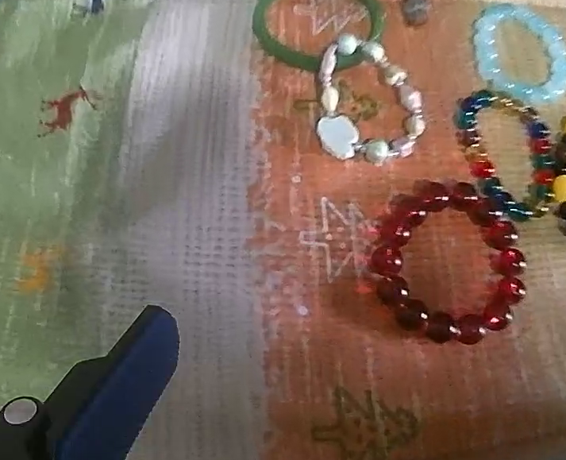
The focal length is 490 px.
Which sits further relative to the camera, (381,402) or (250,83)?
(250,83)

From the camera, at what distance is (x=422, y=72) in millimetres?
240

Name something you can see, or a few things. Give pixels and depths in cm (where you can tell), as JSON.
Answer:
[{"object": "small grey bead", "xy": [413, 9], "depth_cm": 25.1}, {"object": "green bangle", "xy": [259, 15]}, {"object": "striped cloth", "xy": [66, 126], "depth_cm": 22.9}]

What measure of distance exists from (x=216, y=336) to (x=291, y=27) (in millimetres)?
166

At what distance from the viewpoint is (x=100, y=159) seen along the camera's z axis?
0.731 ft

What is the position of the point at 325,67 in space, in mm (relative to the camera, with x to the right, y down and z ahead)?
(19, -79, 230)

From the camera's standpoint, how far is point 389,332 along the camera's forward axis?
196 millimetres

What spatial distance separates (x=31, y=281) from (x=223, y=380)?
0.098 meters

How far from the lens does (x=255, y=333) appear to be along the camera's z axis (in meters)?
0.195

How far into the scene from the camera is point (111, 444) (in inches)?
3.33

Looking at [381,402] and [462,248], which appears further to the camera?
[462,248]

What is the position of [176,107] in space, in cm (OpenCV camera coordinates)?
(-5.4, -5.9, 23.2)

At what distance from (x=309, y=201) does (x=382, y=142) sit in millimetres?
44

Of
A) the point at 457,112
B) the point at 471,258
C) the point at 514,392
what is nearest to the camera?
the point at 514,392

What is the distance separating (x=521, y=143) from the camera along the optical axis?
0.734 ft

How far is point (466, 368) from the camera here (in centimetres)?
19.0

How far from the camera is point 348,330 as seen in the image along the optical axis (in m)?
0.197

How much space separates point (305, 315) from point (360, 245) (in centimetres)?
3.9
